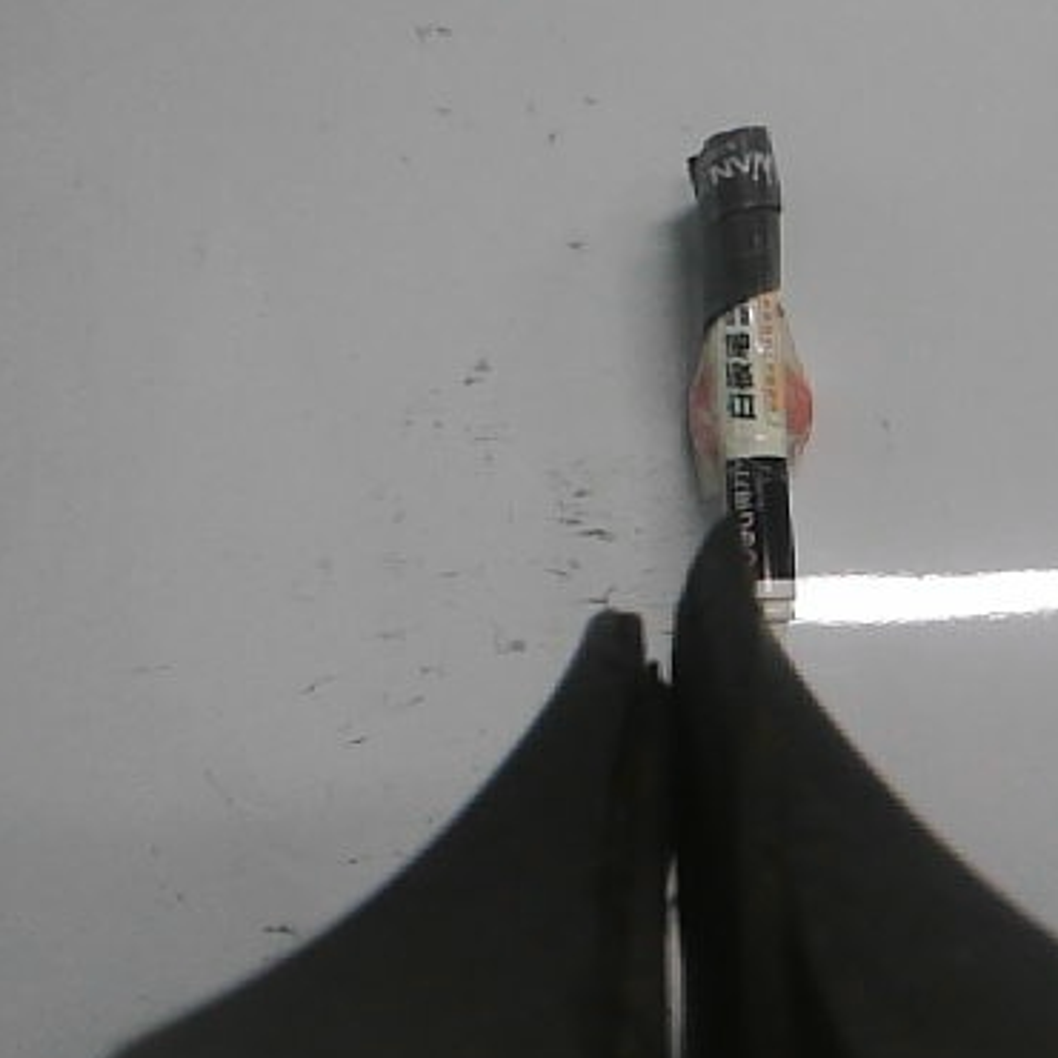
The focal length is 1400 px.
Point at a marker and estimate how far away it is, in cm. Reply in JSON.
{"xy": [747, 404], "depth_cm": 32.0}
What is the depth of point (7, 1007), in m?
0.318
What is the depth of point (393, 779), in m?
0.328
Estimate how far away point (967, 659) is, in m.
0.333
